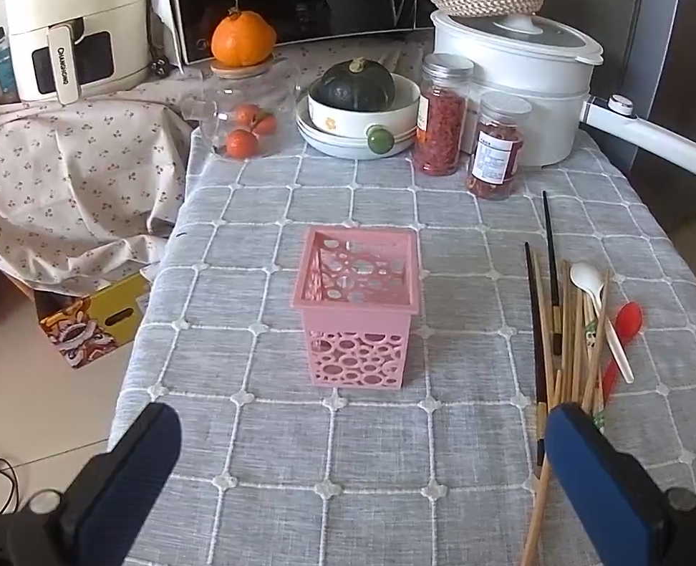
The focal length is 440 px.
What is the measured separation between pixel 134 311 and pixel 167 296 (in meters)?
0.376

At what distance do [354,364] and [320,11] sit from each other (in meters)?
0.535

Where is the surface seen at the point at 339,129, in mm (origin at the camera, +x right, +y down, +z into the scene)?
(-12, -188, 517)

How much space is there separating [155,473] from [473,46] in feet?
1.689

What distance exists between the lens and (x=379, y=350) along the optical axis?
11.57 inches

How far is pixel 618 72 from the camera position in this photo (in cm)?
55.9

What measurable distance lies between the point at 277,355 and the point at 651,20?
27.25 inches

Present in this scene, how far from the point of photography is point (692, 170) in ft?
1.406

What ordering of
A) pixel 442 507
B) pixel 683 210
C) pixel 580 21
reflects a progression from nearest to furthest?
pixel 442 507 → pixel 580 21 → pixel 683 210

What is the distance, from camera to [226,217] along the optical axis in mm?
477

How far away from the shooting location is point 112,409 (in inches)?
25.60

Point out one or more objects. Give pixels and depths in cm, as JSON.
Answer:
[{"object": "air fryer", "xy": [72, 4], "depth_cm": 43.5}, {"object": "white pot", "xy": [523, 76], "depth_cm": 44.0}, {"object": "red spoon", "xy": [625, 333], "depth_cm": 34.7}, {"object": "pink perforated holder", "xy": [361, 307], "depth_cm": 26.2}, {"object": "grey checked tablecloth", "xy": [352, 521], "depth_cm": 25.7}, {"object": "white spoon", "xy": [586, 277], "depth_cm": 39.4}]

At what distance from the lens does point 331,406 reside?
12.59 inches

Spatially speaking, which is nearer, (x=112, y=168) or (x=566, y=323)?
(x=566, y=323)

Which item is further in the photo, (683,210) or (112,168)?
(683,210)

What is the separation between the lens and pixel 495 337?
1.188 feet

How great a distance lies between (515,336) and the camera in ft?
1.186

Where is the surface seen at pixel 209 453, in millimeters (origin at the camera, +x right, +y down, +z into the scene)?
(-101, 123, 291)
